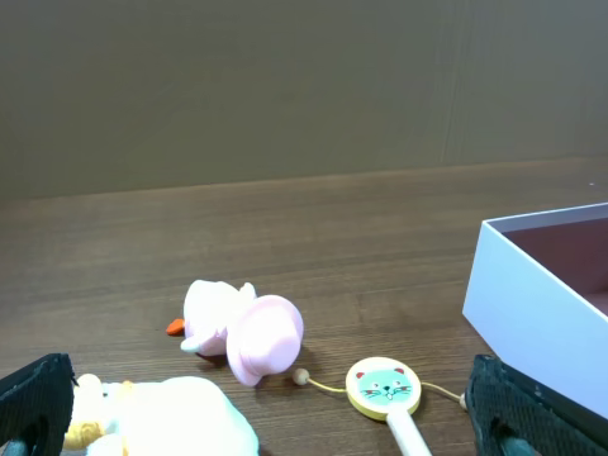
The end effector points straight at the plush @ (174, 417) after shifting 0.050 meters left and 0.107 meters down.
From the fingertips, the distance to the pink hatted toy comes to 0.189 meters.
